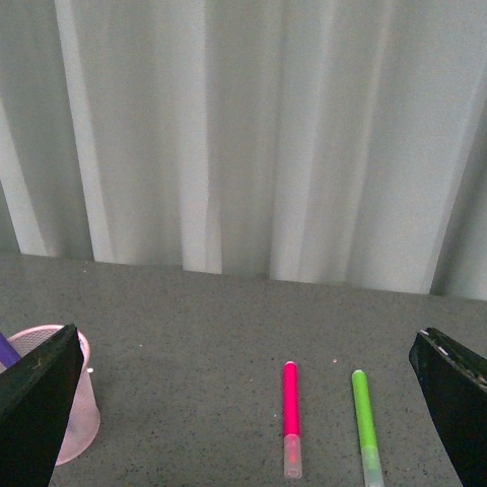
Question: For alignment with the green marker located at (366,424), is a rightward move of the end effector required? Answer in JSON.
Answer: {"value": true}

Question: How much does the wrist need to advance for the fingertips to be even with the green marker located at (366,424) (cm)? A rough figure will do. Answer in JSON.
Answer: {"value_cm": 18}

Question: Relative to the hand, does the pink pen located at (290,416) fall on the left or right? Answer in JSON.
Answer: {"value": "right"}

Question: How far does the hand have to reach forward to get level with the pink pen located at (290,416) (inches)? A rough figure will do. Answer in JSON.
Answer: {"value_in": 7}

